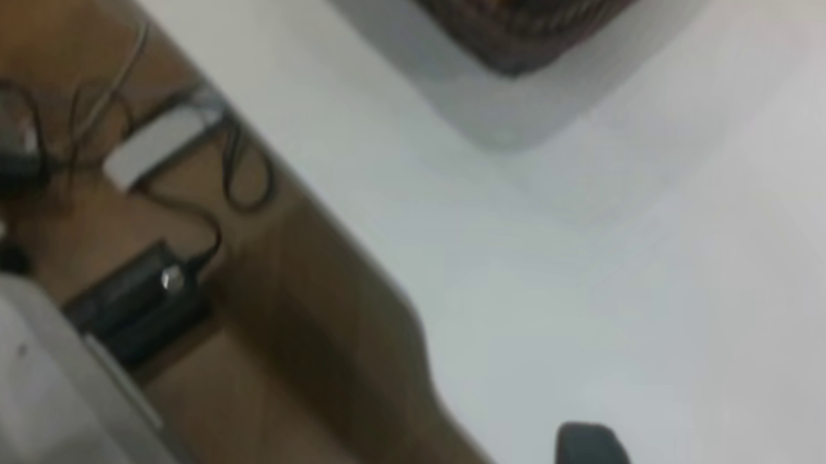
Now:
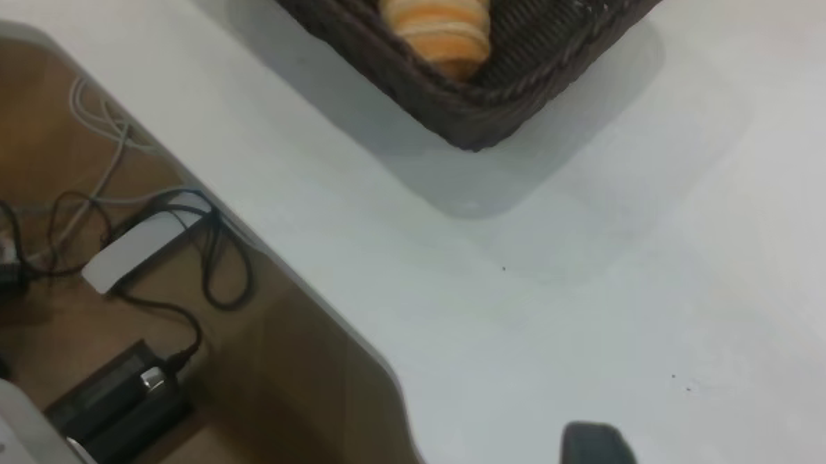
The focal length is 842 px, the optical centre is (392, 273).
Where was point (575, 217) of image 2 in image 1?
[615, 154]
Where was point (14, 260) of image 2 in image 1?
[35, 150]
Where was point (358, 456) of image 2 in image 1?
[373, 364]
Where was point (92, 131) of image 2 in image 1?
[113, 19]
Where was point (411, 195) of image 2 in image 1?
[443, 123]
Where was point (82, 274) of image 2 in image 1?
[103, 167]
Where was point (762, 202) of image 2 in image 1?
[815, 146]
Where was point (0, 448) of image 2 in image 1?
[22, 349]
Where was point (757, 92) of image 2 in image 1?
[820, 25]
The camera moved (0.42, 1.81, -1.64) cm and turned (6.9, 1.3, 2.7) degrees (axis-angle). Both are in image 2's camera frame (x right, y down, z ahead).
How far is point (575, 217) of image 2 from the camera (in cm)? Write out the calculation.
In image 1: (615, 154)
Lens distortion: small
With the camera's turn undone = (615, 154) rotated by (-6.9, -1.3, -2.7) degrees = (589, 247)
Parallax in y = 247 - 217 = 30 px
Pixels from centre = 247 - 273 = -26 px
Depth = (focal length * move down - pixels from centre * move ahead) / parallax = (842 * 1.81 - (-26) * (-1.64)) / 30 = (1524.02 - 42.64) / 30 = 1481.38 / 30 = 49.4 cm
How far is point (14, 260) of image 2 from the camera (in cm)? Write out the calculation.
In image 1: (35, 150)
Lens distortion: small
With the camera's turn undone = (35, 150) rotated by (-6.9, -1.3, -2.7) degrees = (13, 269)
Parallax in y = 269 - 260 = 9 px, too small to triangulate
Depth ≈ 149.7 cm
